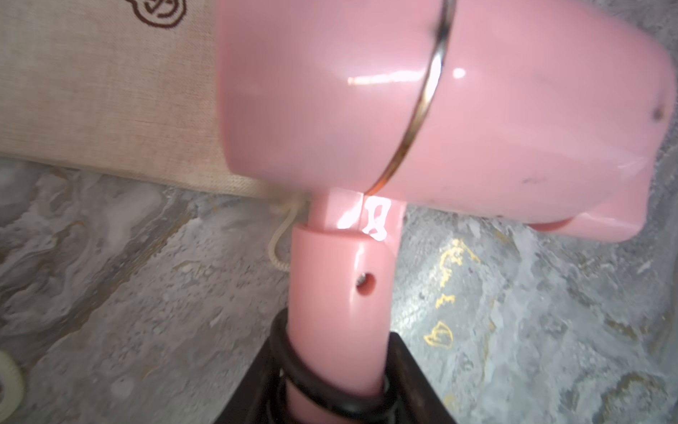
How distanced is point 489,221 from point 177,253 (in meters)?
0.17

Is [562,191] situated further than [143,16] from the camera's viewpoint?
No

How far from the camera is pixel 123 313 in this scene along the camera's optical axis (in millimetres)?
121

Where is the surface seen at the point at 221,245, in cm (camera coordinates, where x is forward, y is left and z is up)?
(12.7, 6.2, -1.7)

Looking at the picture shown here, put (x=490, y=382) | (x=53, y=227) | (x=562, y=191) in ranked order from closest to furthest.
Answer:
(x=562, y=191) → (x=53, y=227) → (x=490, y=382)

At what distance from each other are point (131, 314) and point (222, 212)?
2.56 inches

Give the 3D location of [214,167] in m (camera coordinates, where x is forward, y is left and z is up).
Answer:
(0.123, 0.064, 0.022)

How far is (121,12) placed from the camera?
12.4 centimetres

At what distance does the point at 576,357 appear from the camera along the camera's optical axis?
0.15m

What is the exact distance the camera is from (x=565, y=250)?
0.494 feet

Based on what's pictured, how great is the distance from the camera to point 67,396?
116mm

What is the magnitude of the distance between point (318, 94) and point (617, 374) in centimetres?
23.0

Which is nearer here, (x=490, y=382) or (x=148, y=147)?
(x=148, y=147)

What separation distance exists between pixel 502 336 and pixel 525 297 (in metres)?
0.03

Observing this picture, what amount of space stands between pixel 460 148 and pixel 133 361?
0.17m

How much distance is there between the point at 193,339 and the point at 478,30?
0.16 m

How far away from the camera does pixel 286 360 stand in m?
0.07

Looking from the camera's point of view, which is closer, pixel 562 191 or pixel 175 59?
pixel 562 191

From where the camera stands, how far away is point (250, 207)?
0.13 meters

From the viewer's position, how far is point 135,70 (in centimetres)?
12.4

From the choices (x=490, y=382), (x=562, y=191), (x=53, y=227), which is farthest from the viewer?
(x=490, y=382)

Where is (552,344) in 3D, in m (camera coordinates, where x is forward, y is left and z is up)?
(0.147, -0.126, -0.073)

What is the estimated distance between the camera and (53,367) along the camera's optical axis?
0.12m
